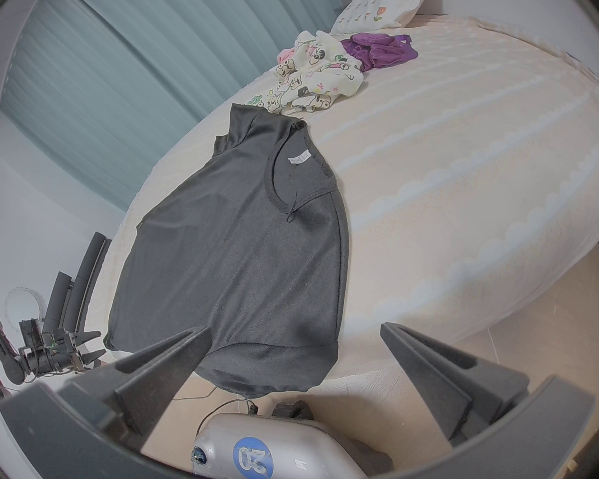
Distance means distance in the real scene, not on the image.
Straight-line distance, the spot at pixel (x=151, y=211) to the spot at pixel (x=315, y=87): 57.0 centimetres.
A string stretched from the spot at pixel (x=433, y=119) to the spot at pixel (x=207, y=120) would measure 117.6 centimetres.
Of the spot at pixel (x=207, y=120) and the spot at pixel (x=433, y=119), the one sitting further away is the spot at pixel (x=207, y=120).
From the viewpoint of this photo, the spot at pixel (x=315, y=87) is 25.3 centimetres away.
